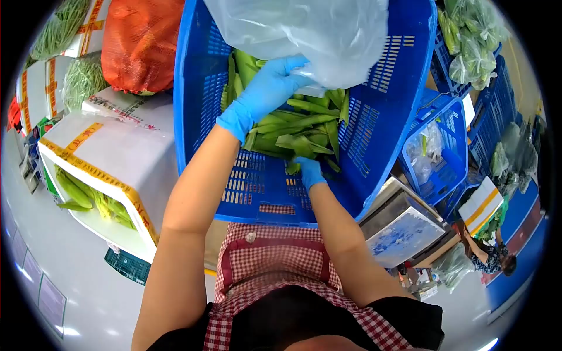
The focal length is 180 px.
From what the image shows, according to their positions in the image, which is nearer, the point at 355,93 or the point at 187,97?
the point at 187,97

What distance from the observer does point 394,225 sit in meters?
0.581

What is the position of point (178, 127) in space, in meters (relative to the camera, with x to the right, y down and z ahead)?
(-0.176, -0.082, 0.280)

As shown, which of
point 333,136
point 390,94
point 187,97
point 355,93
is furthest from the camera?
point 333,136

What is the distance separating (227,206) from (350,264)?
1.055ft

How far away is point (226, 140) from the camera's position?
22.4 centimetres

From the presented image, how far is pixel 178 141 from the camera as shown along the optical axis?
0.966 ft

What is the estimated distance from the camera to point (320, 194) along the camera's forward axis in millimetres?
419

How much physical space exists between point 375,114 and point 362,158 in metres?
0.129

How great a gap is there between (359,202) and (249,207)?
0.948 ft

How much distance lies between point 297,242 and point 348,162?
0.920 ft

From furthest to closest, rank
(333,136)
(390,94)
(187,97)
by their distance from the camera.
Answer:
(333,136) → (390,94) → (187,97)

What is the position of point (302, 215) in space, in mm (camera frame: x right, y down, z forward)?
(68, 111, 469)

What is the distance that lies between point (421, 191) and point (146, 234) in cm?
158.5

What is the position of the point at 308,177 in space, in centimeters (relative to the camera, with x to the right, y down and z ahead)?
(8.1, 1.0, 46.3)

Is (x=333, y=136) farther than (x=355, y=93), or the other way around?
(x=333, y=136)

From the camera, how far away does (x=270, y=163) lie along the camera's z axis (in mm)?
631

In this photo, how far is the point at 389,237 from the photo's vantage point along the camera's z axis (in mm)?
631

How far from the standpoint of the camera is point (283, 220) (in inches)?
17.62

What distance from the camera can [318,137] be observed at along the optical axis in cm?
58.8

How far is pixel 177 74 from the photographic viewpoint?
227 mm

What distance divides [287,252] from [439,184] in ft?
4.251

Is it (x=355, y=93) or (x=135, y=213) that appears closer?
(x=135, y=213)
